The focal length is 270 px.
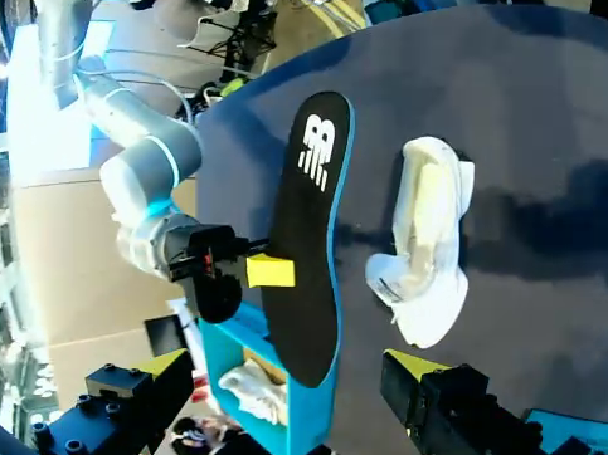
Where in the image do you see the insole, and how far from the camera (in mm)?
(310, 249), 202 mm

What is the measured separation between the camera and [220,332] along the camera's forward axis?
70.7 centimetres

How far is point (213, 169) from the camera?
837 millimetres

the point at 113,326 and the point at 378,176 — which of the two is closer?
the point at 378,176

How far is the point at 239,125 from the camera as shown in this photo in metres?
0.716

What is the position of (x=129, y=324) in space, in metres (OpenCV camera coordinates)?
(-1.682, 0.906, 2.032)

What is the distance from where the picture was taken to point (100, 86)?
35.3 centimetres

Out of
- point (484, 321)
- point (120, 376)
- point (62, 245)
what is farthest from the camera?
point (62, 245)

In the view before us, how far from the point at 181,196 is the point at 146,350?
59.46 inches

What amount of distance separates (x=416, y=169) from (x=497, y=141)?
0.475 feet

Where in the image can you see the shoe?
(429, 249)

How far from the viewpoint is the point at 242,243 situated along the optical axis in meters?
0.288

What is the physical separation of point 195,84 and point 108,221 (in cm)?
134.3

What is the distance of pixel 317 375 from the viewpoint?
210 mm

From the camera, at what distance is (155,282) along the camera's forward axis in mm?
2170

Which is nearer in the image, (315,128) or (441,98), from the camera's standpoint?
(315,128)

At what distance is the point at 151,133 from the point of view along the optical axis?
35.0 cm

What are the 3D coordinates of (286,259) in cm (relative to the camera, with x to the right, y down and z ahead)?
(-1.5, 2.7, 22.0)

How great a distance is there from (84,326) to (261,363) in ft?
7.136
